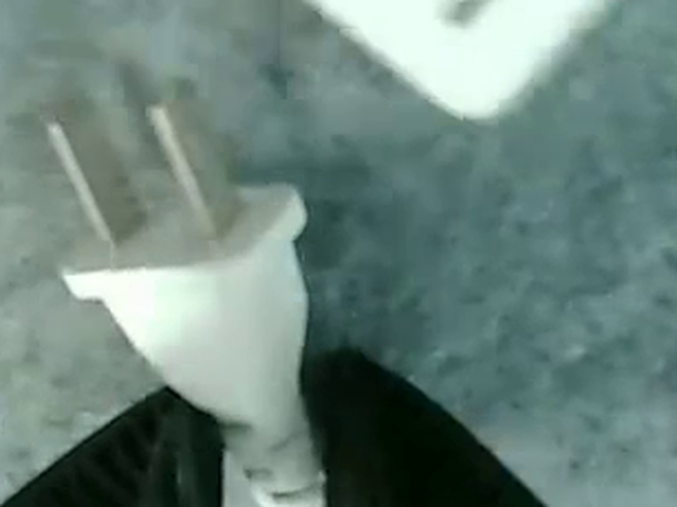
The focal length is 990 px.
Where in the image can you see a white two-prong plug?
(201, 283)

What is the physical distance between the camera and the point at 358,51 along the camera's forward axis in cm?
9.2

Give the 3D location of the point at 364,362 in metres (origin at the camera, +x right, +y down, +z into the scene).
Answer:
(0.003, 0.012, 0.106)

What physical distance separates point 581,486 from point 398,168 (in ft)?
0.147

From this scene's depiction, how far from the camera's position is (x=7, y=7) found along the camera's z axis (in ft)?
0.292

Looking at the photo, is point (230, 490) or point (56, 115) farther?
point (230, 490)

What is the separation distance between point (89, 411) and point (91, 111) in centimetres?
3.5

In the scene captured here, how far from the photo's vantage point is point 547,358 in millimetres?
107

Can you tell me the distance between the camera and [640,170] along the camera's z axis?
0.320 feet

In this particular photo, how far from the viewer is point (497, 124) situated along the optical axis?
9.5cm

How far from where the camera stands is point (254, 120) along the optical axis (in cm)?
9.5

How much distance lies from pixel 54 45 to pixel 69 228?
0.062 ft

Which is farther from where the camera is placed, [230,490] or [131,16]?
[230,490]

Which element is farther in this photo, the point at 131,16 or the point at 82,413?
the point at 82,413

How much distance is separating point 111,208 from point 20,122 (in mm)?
12

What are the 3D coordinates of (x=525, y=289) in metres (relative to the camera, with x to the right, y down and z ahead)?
(0.019, 0.004, 0.104)

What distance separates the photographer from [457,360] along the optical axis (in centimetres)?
10.7

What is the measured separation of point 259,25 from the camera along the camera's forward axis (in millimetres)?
90
